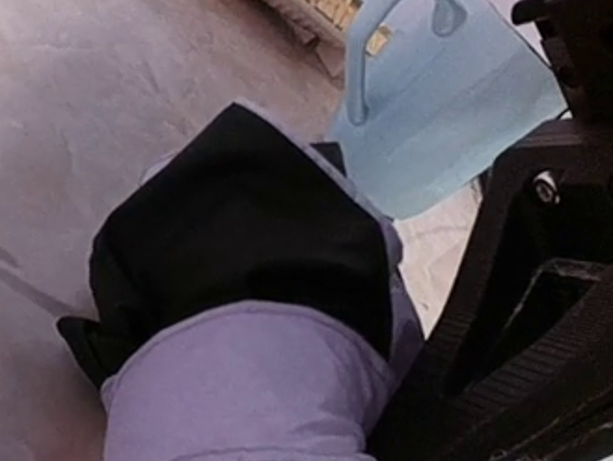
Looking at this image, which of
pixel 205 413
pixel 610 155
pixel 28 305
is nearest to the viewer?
pixel 205 413

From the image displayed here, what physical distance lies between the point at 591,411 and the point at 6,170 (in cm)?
14.0

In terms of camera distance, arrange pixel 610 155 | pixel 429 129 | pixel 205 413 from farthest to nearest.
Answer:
pixel 429 129 > pixel 610 155 > pixel 205 413

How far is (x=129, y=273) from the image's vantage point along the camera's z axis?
0.393 feet

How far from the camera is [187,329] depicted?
0.104m

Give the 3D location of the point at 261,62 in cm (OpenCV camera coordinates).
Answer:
(-2.3, -9.1, 34.8)

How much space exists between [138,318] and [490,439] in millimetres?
66

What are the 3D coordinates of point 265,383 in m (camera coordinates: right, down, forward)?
(-0.006, 0.022, 0.093)

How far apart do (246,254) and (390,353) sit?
3.1cm

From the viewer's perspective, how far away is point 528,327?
0.116m

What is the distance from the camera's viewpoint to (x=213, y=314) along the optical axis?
105 mm

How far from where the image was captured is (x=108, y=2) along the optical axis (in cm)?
25.8

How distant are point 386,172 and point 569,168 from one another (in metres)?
0.189

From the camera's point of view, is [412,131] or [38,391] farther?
[412,131]

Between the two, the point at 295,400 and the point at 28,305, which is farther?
the point at 28,305

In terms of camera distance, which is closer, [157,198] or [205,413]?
[205,413]

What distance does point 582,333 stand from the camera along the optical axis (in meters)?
0.089

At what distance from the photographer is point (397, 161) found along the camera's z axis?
302 mm

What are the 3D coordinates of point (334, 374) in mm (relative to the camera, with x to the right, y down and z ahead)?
(4, 22, 100)

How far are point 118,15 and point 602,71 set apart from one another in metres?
0.201

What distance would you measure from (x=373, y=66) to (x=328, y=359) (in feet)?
0.724

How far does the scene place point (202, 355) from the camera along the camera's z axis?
0.323 feet

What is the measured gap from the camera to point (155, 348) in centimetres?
10.5
